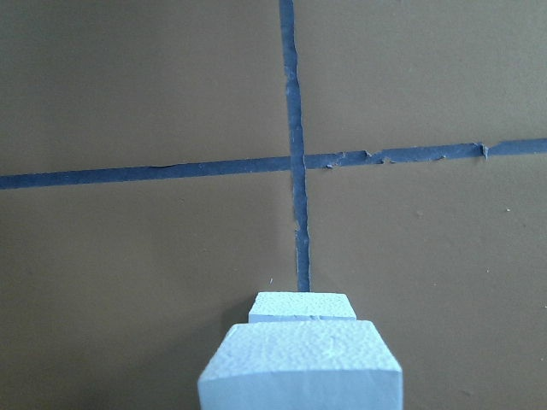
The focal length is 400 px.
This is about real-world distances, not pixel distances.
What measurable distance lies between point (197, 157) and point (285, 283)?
4.00 inches

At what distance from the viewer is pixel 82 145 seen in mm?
269

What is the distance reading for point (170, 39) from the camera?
0.868 ft

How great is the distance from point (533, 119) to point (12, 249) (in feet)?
1.168

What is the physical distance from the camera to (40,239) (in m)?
0.272

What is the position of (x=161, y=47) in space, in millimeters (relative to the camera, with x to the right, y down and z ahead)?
(-75, -107, 265)

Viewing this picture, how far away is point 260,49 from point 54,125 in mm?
149

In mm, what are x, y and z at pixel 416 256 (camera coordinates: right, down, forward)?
(92, 32, 257)

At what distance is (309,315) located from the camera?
0.206m

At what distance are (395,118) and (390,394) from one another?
0.586ft

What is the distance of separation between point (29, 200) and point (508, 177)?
1.042 ft

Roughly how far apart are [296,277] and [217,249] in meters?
0.055

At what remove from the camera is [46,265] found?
0.272m

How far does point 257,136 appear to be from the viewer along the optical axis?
26.2 centimetres

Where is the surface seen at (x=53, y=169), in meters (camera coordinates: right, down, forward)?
(-0.150, -0.026, 0.270)

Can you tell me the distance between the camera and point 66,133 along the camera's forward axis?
27.0 cm

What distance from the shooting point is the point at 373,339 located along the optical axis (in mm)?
149

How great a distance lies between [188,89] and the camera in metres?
0.265
